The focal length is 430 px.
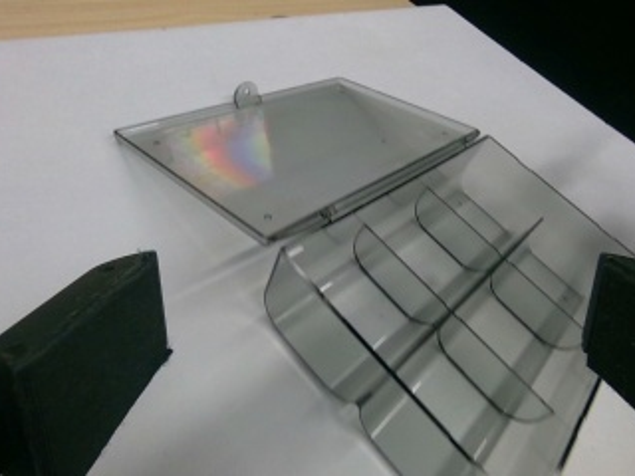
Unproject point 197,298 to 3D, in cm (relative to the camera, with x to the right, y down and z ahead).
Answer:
(-5.3, 2.7, 19.5)

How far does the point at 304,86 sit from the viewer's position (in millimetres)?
327

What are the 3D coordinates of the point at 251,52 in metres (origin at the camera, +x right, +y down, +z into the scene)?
(-0.051, -0.143, 0.333)

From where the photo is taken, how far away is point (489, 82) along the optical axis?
1.443 ft

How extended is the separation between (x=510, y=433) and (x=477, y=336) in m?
0.050

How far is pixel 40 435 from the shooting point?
0.189ft

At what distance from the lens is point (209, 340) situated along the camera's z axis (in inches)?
7.26

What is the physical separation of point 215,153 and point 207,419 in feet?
0.488

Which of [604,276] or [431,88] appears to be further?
[431,88]

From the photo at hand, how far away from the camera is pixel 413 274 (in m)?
0.242

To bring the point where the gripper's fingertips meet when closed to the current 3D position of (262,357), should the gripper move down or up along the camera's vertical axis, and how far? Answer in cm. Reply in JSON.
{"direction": "down", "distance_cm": 4.4}

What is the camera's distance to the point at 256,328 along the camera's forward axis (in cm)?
19.4

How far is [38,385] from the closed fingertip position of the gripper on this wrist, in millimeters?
76

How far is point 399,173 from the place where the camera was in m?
0.217

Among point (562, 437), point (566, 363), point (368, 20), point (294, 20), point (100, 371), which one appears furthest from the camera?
point (368, 20)

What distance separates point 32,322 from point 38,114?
8.42 inches

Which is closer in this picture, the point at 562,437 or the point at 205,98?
the point at 562,437

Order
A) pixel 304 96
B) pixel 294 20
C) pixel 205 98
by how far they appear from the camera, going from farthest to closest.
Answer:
pixel 294 20, pixel 304 96, pixel 205 98

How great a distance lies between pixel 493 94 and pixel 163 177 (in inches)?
13.44

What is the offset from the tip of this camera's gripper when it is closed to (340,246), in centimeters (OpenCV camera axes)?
(-0.2, -0.3, 12.6)

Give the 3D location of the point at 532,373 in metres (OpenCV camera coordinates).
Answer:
(0.116, 0.073, 0.225)

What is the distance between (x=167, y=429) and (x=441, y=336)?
0.447ft

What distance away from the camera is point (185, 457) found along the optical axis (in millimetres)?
156

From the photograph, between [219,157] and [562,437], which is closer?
[562,437]

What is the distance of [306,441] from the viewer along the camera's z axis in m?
0.171

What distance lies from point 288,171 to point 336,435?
0.496ft

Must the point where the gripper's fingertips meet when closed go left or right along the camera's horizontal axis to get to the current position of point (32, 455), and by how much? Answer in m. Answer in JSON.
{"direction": "left", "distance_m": 0.051}
